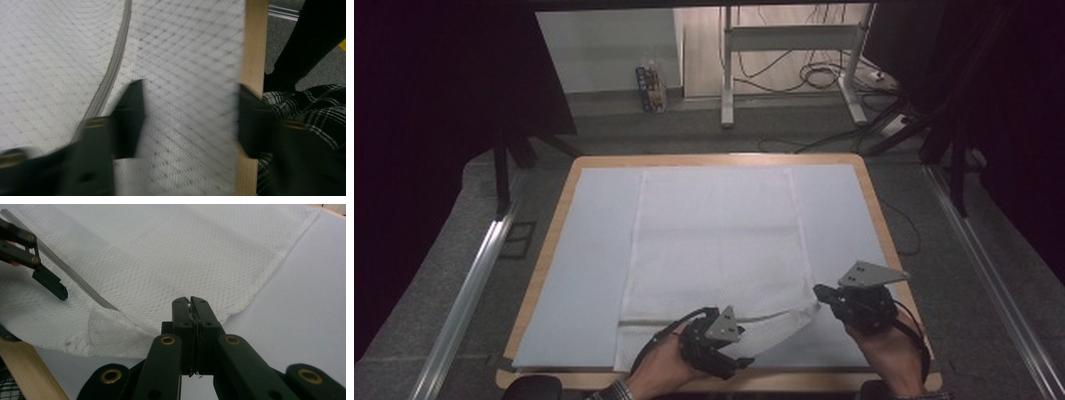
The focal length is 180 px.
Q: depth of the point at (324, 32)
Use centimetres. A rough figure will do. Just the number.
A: 27
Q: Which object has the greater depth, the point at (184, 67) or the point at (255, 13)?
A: point at (255, 13)
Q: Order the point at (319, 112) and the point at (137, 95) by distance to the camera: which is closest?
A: point at (137, 95)
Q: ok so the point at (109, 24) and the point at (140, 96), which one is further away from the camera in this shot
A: point at (109, 24)
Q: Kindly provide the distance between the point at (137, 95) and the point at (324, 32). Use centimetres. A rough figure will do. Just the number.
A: 32
